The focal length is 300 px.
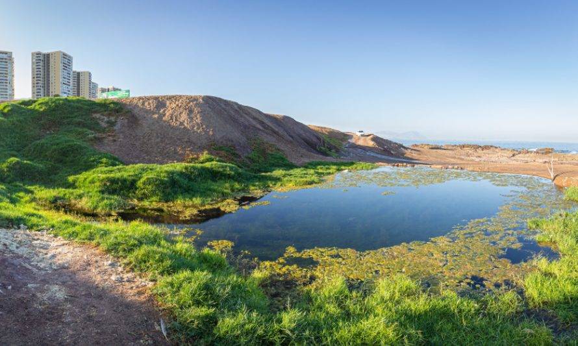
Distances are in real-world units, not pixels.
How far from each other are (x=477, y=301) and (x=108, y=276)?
8570 mm

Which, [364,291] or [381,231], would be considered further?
[381,231]

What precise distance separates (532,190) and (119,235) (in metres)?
26.6

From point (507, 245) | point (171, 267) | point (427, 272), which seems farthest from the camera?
point (507, 245)

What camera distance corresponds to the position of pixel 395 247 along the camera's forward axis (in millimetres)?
10773

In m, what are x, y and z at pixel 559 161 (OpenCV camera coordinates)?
(39.69, -1.62, 43.94)

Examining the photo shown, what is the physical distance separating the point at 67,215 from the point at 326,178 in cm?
1846

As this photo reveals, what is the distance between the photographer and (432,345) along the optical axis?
5.46 meters

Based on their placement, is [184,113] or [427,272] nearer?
[427,272]

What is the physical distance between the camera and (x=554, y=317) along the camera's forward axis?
6.57 meters

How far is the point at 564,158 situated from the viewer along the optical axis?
50.3 meters

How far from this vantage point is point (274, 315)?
597 centimetres

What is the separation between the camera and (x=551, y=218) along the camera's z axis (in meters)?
13.7

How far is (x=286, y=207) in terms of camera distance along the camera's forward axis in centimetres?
1631

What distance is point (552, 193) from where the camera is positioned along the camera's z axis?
68.5 ft

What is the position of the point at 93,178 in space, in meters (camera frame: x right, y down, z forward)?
(-11.03, 0.33, 16.92)

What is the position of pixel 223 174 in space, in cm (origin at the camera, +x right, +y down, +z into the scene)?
(-466, 14, 2136)

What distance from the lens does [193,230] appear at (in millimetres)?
12062

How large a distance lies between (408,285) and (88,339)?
21.7ft

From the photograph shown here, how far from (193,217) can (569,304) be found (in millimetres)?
12948

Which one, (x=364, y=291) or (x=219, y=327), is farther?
(x=364, y=291)

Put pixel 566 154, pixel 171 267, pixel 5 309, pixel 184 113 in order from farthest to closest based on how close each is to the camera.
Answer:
pixel 566 154
pixel 184 113
pixel 171 267
pixel 5 309

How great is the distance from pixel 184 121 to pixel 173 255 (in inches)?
965
